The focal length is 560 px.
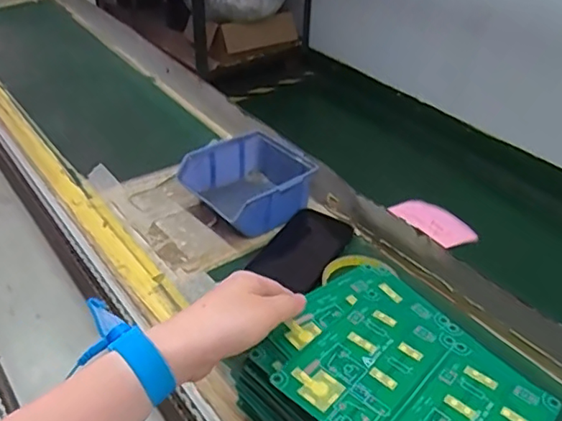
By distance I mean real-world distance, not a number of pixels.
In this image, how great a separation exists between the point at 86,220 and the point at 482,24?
1.968 metres

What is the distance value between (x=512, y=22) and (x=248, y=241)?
1908 mm

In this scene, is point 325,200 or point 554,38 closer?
point 325,200

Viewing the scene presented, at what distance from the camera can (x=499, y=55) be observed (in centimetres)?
221.0

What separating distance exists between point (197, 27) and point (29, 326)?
177.8 centimetres

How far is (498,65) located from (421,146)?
1.428 feet

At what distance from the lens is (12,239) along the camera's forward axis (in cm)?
80.9

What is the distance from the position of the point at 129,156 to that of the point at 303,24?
1.843 metres

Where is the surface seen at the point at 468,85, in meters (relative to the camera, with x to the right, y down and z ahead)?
(0.782, -0.519, 2.311)

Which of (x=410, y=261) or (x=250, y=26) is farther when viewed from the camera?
(x=250, y=26)

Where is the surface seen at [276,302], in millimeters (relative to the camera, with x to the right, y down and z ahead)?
(-3, 68, 412)

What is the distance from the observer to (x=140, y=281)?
23.13 inches

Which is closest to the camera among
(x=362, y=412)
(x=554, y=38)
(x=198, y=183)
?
(x=362, y=412)

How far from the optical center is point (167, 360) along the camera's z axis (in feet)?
1.166

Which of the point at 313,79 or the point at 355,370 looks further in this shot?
the point at 313,79

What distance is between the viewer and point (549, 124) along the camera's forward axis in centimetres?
220.6

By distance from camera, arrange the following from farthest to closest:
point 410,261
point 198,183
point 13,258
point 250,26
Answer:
point 250,26, point 13,258, point 198,183, point 410,261

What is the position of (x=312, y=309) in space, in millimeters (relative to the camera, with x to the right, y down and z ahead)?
(27, 82, 461)

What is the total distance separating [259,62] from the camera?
244.8 cm

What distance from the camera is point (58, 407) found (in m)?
0.326

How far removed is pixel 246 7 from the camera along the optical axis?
2.238 m

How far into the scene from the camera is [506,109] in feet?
7.462

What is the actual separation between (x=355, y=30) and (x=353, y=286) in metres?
2.140
